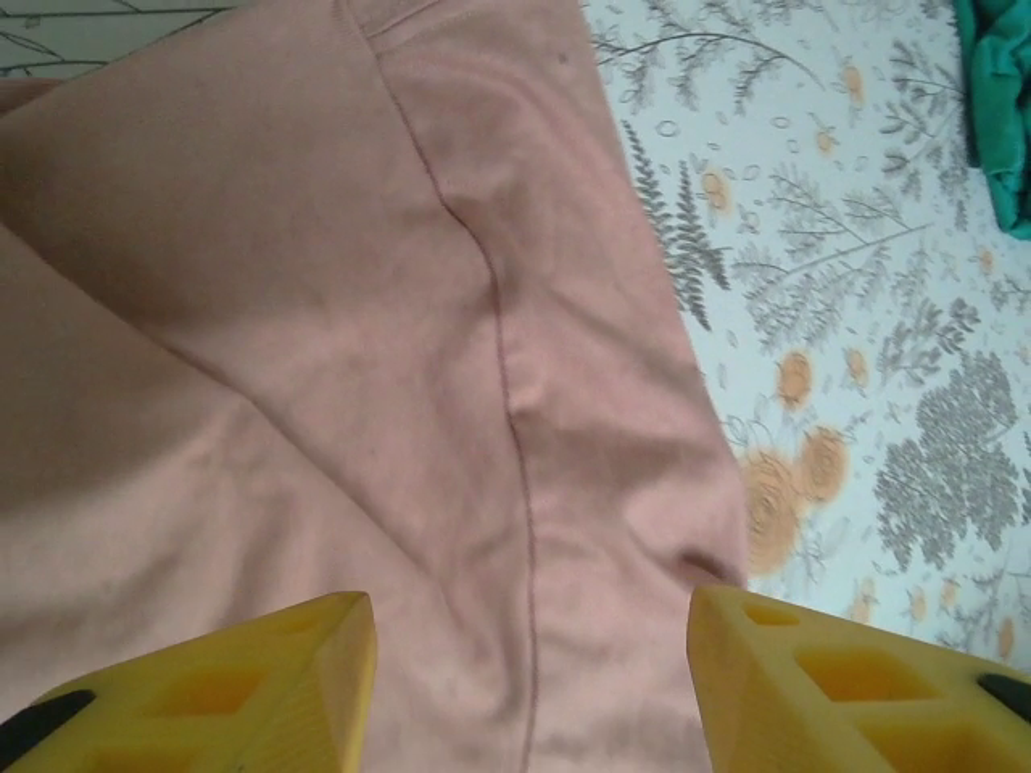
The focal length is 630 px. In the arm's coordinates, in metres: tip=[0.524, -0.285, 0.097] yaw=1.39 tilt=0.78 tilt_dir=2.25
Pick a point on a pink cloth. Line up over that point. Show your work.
Pink cloth: at (369, 369)
Spot straight below the gripper: (384, 560)
Error right in the image ≈ -0.005 m
Error up in the image ≈ 0.046 m
Image right, in the arm's axes = (cos(yaw), sin(yaw)) = (cos(1.39), sin(1.39)) = (0.180, 0.984)
Image up, in the arm's axes = (-sin(yaw), cos(yaw)) = (-0.984, 0.180)
Move = error right × image right + error up × image up = -0.005 × (0.180, 0.984) + 0.046 × (-0.984, 0.180) = (-0.046, 0.003) m
Target = tip + move = (0.524, -0.285) + (-0.046, 0.003) = (0.478, -0.282) m
Length of the move = √((-0.046)² + 0.003²) = 0.046 m
Lined up before the move (within 0.02 m)? 0.046 ≥ 0.02, so no
